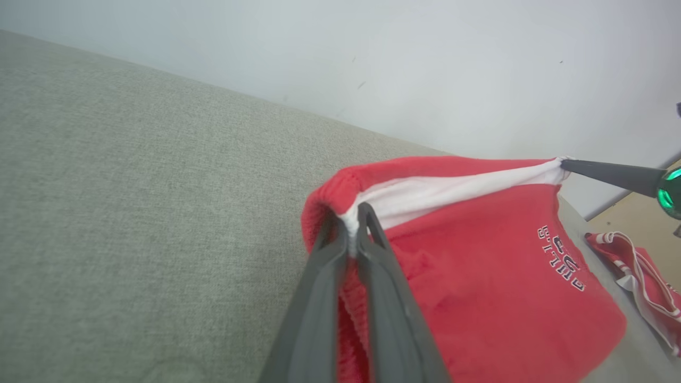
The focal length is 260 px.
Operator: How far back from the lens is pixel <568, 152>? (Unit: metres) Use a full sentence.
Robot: In camera coordinates, pixel <568, 152> has a depth of 0.744 m.
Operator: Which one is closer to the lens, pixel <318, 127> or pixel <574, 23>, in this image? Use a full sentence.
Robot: In the comparison between pixel <318, 127> and pixel <574, 23>, the closer to the camera is pixel <318, 127>.
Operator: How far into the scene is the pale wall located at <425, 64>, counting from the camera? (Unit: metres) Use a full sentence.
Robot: Looking through the camera, the pale wall located at <425, 64> is about 0.474 m away.
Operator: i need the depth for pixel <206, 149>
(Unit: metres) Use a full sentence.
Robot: From where the picture was taken, pixel <206, 149> is about 0.186 m away.
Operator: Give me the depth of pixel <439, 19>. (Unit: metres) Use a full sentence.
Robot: Pixel <439, 19> appears at a camera distance of 0.421 m.
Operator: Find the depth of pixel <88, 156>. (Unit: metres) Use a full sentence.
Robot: The camera's distance to pixel <88, 156> comes out to 0.142 m.
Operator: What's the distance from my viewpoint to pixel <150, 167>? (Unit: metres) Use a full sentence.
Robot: The estimated depth of pixel <150, 167> from the camera is 0.155 m.
